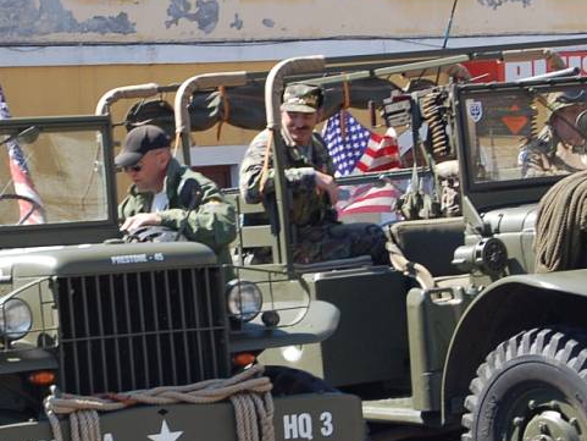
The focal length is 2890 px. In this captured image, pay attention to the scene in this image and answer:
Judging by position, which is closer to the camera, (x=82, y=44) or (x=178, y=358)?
(x=178, y=358)

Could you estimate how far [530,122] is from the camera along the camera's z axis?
1332cm

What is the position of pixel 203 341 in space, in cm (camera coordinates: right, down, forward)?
(-32, 42, 1010)

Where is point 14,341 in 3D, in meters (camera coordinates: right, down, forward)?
(-0.92, 0.40, 9.55)

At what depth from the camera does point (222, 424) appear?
32.3 feet

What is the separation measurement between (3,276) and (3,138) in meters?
1.85

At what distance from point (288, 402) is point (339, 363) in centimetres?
318

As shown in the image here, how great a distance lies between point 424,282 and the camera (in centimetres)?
1309

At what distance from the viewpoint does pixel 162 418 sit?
31.8 feet

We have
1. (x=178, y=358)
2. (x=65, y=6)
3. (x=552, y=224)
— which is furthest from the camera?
(x=65, y=6)

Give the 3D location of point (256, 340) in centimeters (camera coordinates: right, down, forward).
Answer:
(-13, 43, 1029)

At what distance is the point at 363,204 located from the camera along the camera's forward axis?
15.1 metres

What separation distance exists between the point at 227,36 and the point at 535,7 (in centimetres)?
391

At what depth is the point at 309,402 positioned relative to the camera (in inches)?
397

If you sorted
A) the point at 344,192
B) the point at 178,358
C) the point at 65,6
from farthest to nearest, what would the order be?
1. the point at 65,6
2. the point at 344,192
3. the point at 178,358

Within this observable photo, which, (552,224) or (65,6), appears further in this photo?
(65,6)

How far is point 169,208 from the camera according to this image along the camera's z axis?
11802mm

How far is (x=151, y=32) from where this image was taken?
26660 mm

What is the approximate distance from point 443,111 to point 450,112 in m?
0.08

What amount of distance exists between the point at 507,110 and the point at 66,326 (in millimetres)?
4006

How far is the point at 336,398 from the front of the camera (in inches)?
400

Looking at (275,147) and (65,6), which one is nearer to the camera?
(275,147)

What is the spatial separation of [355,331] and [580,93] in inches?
60.1
